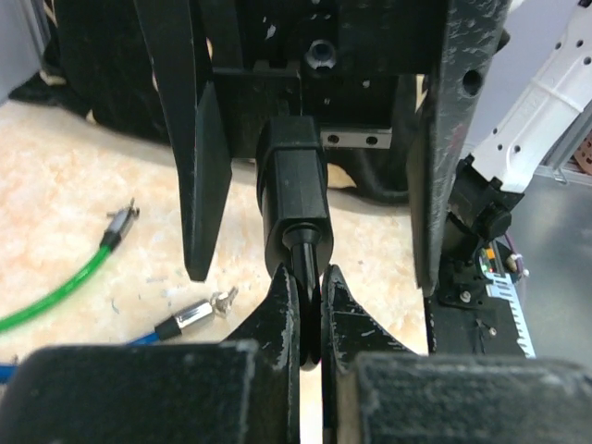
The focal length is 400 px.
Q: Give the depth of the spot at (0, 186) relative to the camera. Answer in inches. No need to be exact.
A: The distance from the camera to the spot at (0, 186) is 22 in.
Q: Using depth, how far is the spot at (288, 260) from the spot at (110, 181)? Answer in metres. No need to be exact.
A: A straight line from the spot at (288, 260) to the spot at (110, 181) would be 0.53 m long.
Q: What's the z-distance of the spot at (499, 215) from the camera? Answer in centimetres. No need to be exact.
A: Relative to the camera, the spot at (499, 215) sits at a depth of 46 cm.
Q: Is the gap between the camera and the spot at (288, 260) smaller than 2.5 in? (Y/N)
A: N
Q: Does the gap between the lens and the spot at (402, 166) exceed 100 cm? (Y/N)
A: N
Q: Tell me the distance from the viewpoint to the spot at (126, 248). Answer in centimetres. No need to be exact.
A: The spot at (126, 248) has a depth from the camera of 51 cm.
